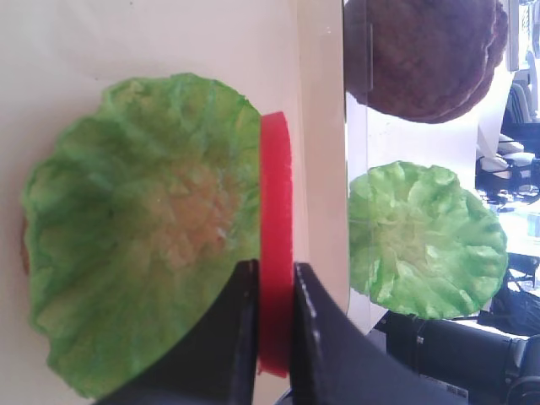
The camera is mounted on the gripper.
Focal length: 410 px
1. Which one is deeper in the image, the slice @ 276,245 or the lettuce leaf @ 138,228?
the lettuce leaf
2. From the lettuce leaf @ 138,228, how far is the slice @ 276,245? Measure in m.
about 0.065 meters
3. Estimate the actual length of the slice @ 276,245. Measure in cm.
about 6.9 centimeters
